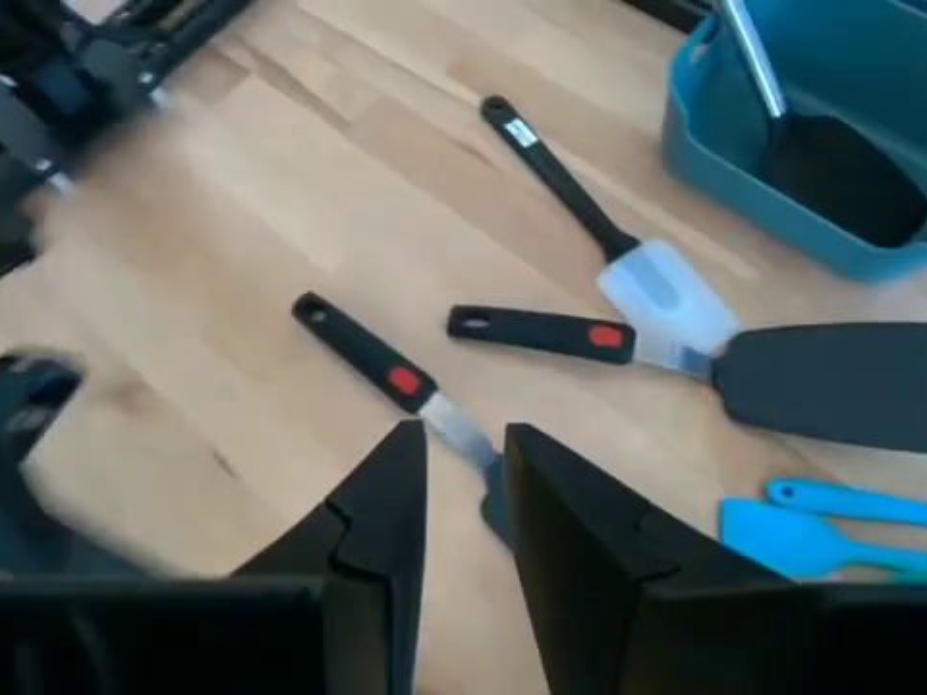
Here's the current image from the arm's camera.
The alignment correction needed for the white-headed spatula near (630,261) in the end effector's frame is 136 mm right and 40 mm down.
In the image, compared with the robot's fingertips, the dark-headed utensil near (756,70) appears higher.
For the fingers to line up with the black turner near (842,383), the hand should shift 237 mm right.
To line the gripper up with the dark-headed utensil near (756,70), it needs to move 212 mm right.
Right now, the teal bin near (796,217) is 373 mm from the gripper tips.
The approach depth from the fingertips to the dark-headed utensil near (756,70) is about 346 mm.
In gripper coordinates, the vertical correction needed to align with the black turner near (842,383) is 91 mm down.
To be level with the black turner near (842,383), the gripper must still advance 233 mm.
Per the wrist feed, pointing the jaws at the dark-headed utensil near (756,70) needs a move up.
